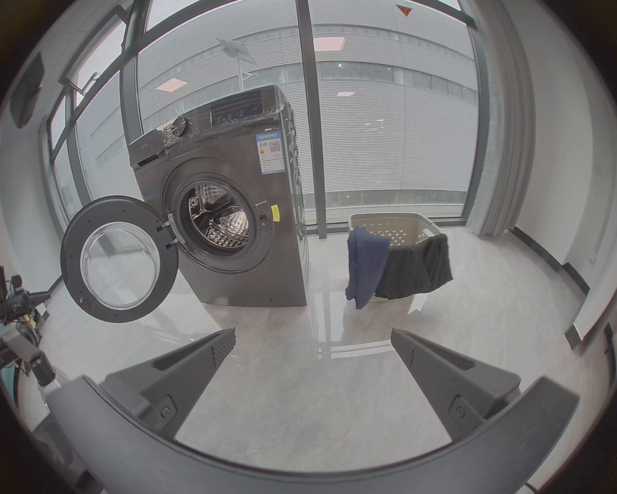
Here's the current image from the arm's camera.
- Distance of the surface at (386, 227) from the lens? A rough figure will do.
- 78 centimeters
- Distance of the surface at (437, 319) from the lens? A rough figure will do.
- 61 centimeters
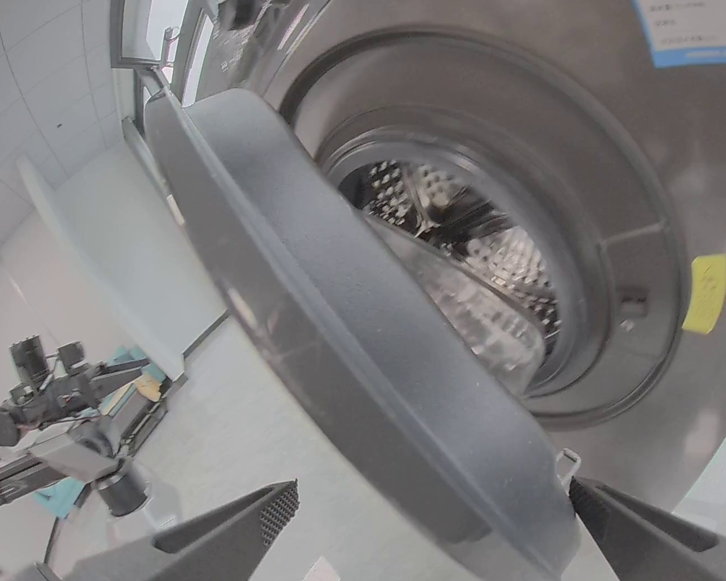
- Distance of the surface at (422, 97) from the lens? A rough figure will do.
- 17 centimeters
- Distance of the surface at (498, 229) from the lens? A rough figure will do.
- 53 centimeters
